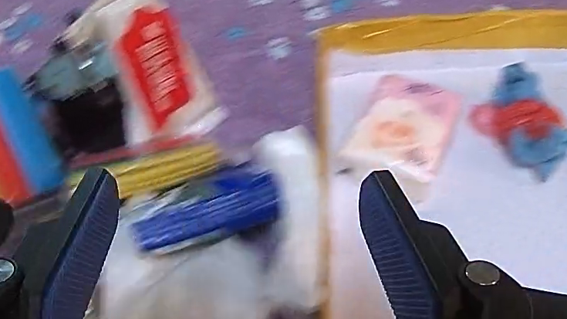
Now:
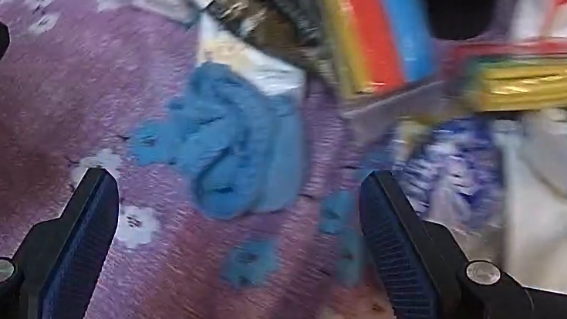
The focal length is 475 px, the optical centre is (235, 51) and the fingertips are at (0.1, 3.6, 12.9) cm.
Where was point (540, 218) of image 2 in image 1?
[134, 275]
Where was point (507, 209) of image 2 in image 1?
[109, 272]
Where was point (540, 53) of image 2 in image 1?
[149, 152]
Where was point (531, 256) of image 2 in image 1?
[126, 304]
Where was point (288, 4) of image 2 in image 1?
out of view
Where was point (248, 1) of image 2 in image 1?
out of view
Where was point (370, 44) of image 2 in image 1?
[1, 173]
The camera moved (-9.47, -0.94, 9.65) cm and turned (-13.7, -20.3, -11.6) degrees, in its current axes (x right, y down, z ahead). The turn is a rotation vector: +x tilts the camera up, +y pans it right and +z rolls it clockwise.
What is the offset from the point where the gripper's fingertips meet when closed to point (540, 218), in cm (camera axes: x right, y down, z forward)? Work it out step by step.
Same point in image 1: (134, 275)
Lens distortion: too large to triangulate
Estimated depth ≈ 13.7 cm
Right of the camera ≈ 10.9 cm
Down from the camera ≈ 5.9 cm
From the fingertips = (right, down, depth) − fingertips = (10.9, 5.9, 13.7) − (0.1, 3.6, 12.9) = (10.8, 2.3, 0.8) cm
Would the fingertips close on that exact spot? no
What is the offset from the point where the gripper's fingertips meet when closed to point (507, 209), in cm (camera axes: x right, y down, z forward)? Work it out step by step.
Same point in image 1: (109, 272)
Lens distortion: too large to triangulate
Estimated depth ≈ 14.4 cm
Right of the camera ≈ 9.8 cm
Down from the camera ≈ 5.7 cm
From the fingertips = (right, down, depth) − fingertips = (9.8, 5.7, 14.4) − (0.1, 3.6, 12.9) = (9.7, 2.1, 1.5) cm
Would the fingertips close on that exact spot? no
